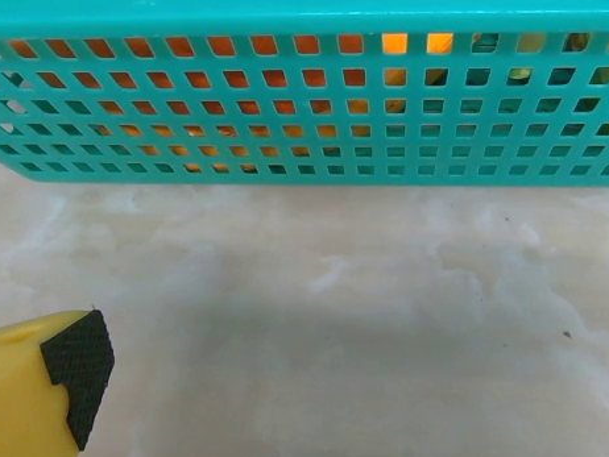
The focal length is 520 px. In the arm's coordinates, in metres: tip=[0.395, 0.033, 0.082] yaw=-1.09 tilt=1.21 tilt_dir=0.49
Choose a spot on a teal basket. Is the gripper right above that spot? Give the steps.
Teal basket: pixel (367, 11)
Going straight down, the gripper lands at: (367, 445)
Gap right in the picture ~ 0.002 m
Gap up in the picture ~ 0.051 m
Picture right, in the arm's axes = (cos(yaw), sin(yaw)) = (cos(-1.09), sin(-1.09)) = (0.462, -0.887)
Picture up, in the arm's axes = (-sin(yaw), cos(yaw)) = (0.887, 0.462)
Move = gap right * picture right + gap up * picture up = 0.002 * (0.462, -0.887) + 0.051 * (0.887, 0.462) = (0.046, 0.022) m
Goal = tip + move = (0.395, 0.033) + (0.046, 0.022) = (0.441, 0.055) m
Distance to move = sqrt(0.046**2 + 0.022**2) = 0.051 m
Lined up (within 0.02 m)? 0.051 >= 0.02, so no
